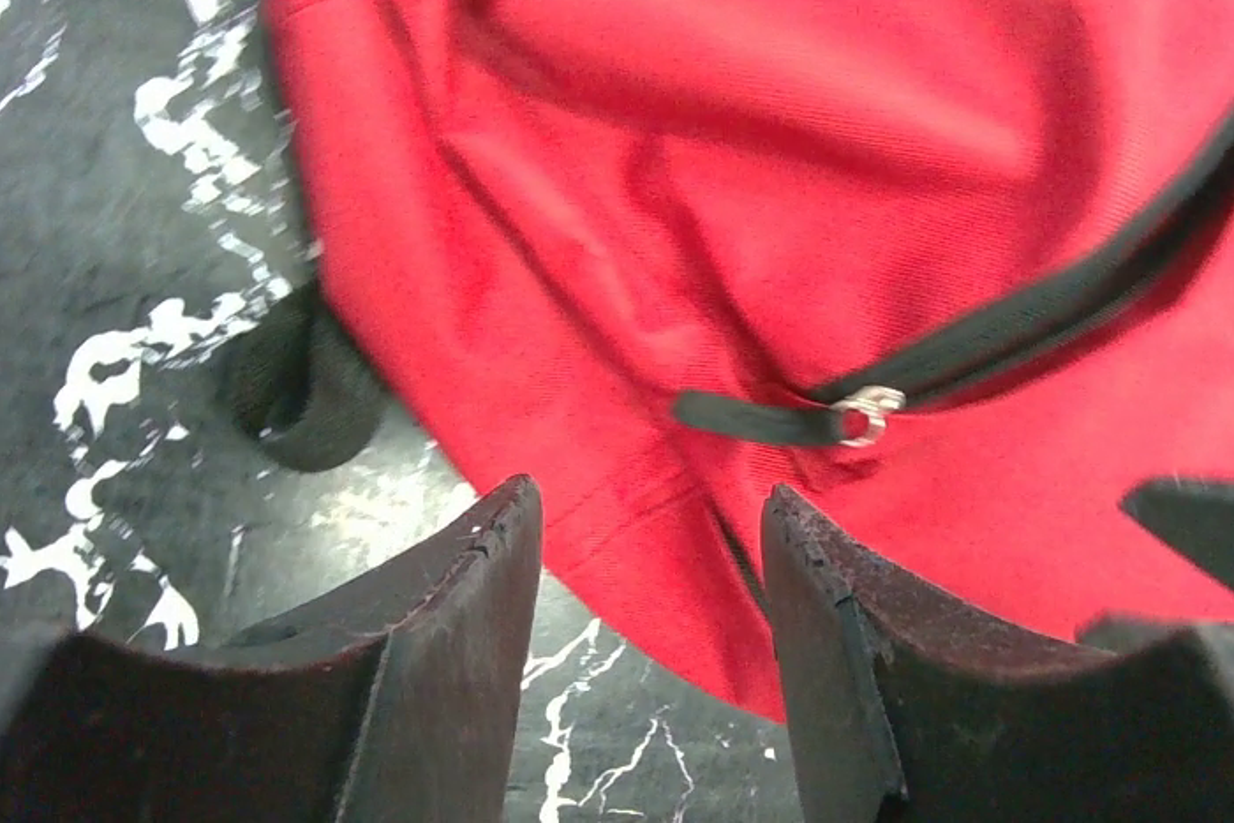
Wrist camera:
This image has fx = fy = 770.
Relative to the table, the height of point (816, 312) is 76 millimeters.
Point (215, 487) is 0 millimeters above the table.
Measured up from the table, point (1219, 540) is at 144 millimeters.
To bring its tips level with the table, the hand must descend 113 millimeters.
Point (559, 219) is 42 millimeters above the table.
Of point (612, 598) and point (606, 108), point (606, 108) is higher.
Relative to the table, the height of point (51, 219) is 0 millimeters.
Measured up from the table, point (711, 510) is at 51 millimeters.
